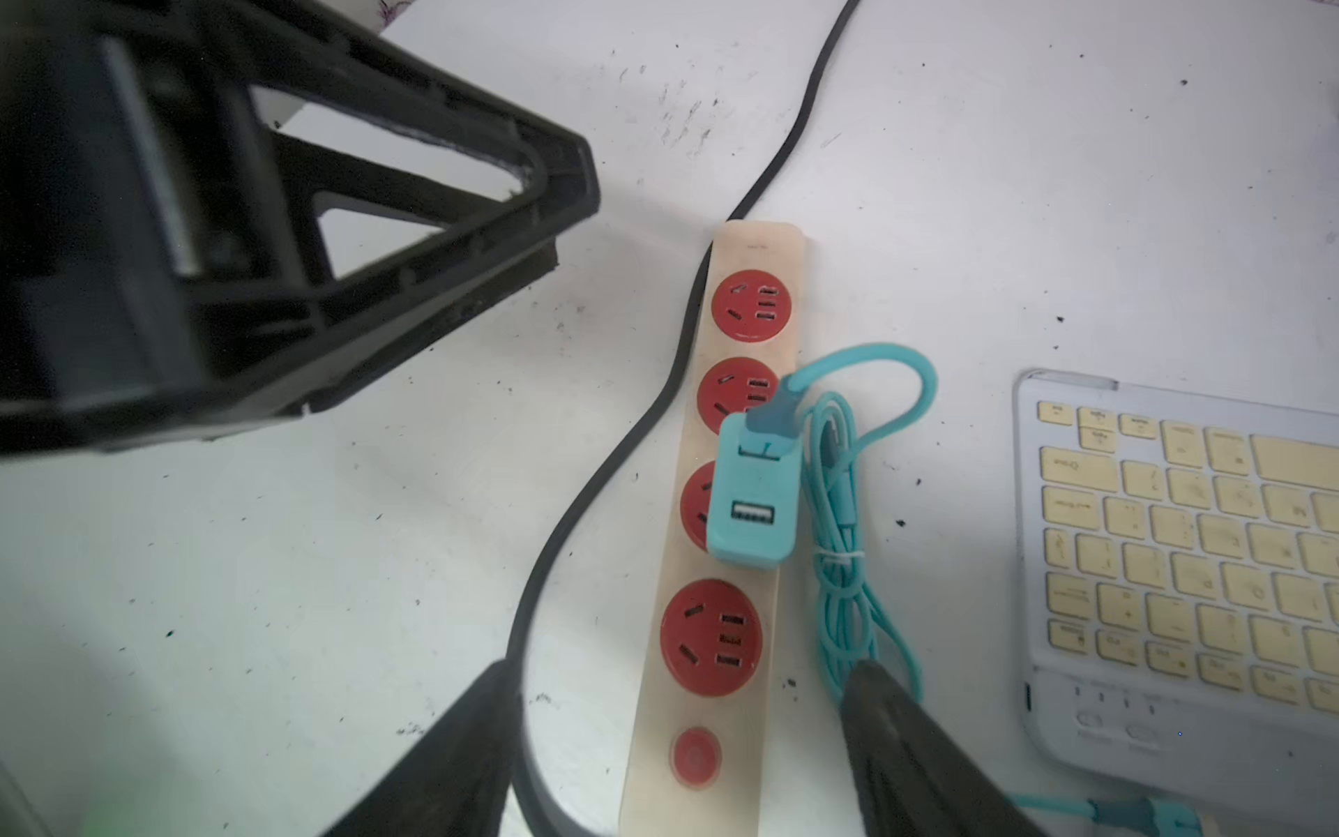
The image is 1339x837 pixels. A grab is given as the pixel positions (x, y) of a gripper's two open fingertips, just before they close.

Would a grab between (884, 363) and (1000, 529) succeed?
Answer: No

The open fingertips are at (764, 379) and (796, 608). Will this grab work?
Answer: Yes

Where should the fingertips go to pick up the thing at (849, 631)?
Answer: [[715, 408], [930, 472]]

